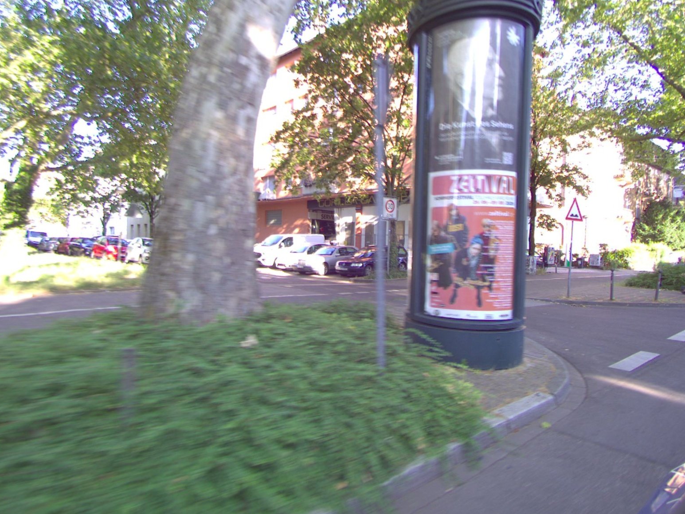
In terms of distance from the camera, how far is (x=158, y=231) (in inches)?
165

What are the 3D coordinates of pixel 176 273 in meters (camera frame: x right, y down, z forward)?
(-1.50, 0.15, 3.93)

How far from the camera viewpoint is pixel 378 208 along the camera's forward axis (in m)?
3.53

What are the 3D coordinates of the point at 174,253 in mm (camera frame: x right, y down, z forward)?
(-1531, -36, 3986)

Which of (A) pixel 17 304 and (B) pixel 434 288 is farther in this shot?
(A) pixel 17 304

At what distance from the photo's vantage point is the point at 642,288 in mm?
16327

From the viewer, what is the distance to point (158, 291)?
396 centimetres

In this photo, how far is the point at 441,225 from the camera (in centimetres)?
533

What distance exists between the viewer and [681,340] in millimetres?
7476

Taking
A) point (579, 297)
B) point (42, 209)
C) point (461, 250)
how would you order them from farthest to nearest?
point (42, 209)
point (579, 297)
point (461, 250)

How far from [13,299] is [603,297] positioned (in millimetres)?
15323

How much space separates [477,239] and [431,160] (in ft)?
3.54

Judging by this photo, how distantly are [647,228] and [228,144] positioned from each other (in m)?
56.0

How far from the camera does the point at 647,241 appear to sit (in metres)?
49.1

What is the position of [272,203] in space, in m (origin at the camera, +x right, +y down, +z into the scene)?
(-5.81, -4.33, 36.66)

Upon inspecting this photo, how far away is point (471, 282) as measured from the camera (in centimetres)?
521

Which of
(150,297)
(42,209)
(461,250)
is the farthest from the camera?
(42,209)

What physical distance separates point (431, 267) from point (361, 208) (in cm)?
2425

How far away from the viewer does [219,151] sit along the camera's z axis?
422cm

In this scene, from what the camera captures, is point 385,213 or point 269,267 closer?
point 385,213

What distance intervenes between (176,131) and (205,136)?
0.37m

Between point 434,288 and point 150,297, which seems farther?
point 434,288

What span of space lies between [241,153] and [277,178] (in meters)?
15.4
